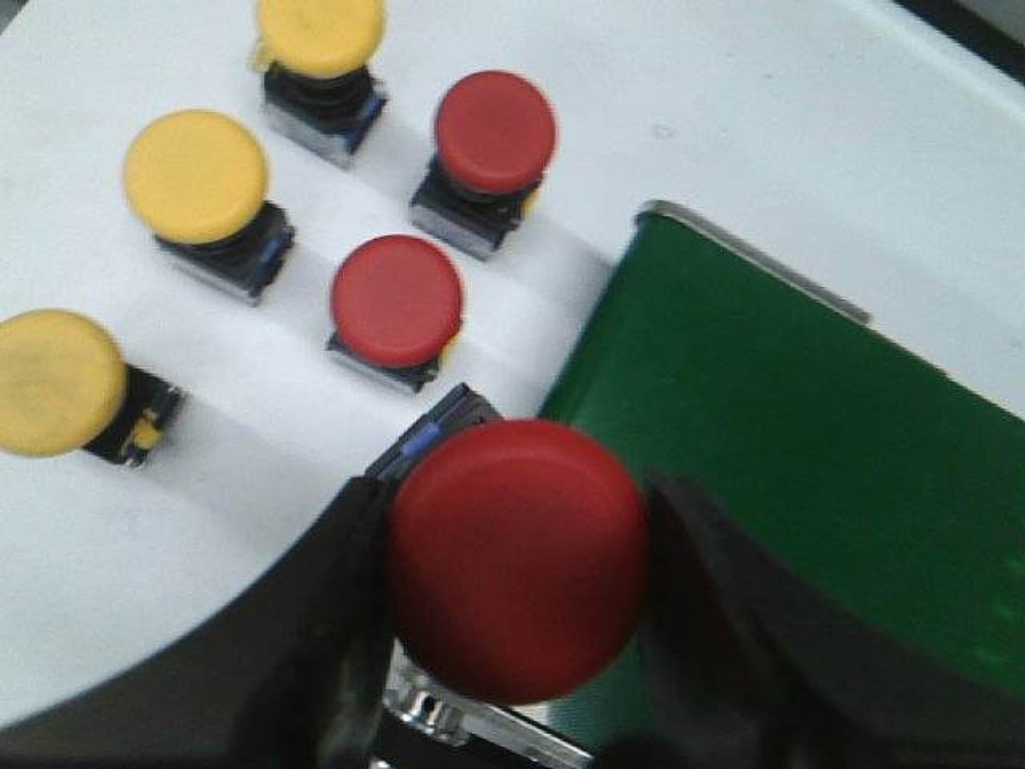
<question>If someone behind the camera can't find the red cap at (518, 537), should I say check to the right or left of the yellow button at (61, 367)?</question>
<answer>right</answer>
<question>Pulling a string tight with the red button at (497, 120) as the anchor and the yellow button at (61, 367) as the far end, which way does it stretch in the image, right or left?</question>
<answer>left</answer>
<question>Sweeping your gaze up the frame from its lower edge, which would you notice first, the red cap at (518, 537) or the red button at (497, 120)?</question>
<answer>the red cap</answer>
